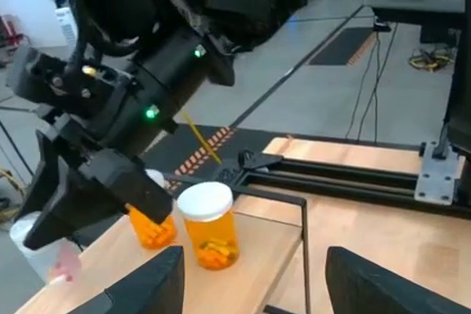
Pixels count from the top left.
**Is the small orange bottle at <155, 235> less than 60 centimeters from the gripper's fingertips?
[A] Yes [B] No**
A

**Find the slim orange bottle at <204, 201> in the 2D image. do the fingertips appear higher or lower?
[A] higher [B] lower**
B

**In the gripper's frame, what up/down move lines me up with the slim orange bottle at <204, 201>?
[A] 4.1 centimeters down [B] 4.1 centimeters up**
A

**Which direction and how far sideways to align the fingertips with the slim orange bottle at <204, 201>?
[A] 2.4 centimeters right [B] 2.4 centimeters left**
B

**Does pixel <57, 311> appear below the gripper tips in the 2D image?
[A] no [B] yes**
B

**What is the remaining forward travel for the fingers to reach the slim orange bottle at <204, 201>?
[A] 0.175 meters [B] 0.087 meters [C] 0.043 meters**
A

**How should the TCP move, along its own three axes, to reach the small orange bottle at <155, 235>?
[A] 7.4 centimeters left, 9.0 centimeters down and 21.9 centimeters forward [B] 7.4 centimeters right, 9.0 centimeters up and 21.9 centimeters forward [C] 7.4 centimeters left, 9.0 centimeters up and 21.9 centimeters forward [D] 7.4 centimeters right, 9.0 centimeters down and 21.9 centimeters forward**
A

